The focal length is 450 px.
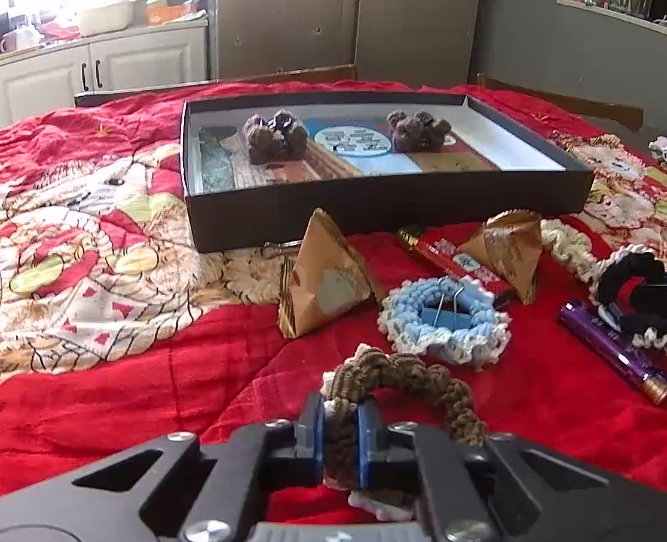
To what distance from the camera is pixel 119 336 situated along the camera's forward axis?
20.2cm

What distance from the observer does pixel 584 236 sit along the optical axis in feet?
0.93

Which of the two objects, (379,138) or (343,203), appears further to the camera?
(379,138)

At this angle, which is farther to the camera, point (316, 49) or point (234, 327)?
point (316, 49)

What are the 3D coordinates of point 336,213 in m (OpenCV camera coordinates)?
(0.002, -0.036, 0.275)

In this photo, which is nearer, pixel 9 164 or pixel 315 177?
pixel 315 177

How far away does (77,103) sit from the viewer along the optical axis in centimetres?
57.4

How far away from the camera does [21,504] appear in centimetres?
5.5

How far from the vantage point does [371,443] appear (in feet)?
0.33

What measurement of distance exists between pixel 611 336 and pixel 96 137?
1.614ft

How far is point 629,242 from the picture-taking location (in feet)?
1.03

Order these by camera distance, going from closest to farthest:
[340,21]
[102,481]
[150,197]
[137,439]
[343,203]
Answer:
[102,481]
[137,439]
[343,203]
[150,197]
[340,21]

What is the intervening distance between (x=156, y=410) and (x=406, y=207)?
19.7 cm

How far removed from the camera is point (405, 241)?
27.7cm

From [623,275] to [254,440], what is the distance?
236 mm

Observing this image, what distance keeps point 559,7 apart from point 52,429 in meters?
1.56

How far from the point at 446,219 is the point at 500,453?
0.781ft

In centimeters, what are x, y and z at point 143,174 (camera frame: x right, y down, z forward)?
(-16.2, -8.5, 35.2)

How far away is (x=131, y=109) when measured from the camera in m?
0.50

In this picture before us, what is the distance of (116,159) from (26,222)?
0.386 ft

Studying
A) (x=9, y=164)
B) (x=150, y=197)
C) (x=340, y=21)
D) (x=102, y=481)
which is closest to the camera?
(x=102, y=481)

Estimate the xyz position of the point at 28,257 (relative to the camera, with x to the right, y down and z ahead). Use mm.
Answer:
(-206, -12, 250)

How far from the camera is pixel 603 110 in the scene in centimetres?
86.3
